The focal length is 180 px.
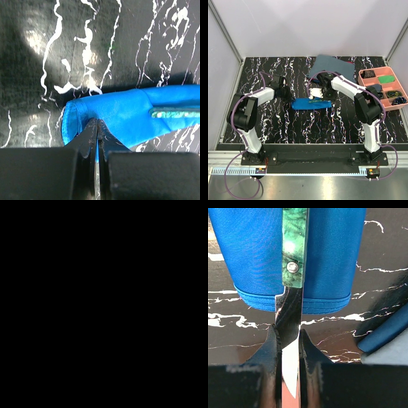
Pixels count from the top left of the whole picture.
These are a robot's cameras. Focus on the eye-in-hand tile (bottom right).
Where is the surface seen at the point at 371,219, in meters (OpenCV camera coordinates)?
(0.044, -0.061, 0.129)

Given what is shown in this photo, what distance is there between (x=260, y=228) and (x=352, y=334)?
0.20 m

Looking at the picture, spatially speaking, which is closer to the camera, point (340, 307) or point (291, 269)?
point (291, 269)

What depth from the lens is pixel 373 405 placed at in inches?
1.19

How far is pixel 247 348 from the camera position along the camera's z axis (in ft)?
0.76

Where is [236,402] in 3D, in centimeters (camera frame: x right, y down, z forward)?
(-1.3, 1.8, 3.3)

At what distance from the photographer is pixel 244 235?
93 mm

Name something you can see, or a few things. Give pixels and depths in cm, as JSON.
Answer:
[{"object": "green-handled knife", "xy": [295, 239], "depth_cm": 8.5}]

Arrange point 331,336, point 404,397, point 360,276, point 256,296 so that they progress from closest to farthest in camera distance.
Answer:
point 404,397, point 256,296, point 360,276, point 331,336

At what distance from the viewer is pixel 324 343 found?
10.15 inches

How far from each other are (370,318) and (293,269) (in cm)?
16.0

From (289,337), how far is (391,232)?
0.11 m

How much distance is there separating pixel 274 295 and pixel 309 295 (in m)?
0.02

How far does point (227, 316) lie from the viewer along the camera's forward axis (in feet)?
0.58

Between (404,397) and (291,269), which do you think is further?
(291,269)

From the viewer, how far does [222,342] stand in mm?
212

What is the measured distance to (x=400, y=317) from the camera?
21.3 cm

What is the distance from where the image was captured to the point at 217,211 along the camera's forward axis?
8.8 cm
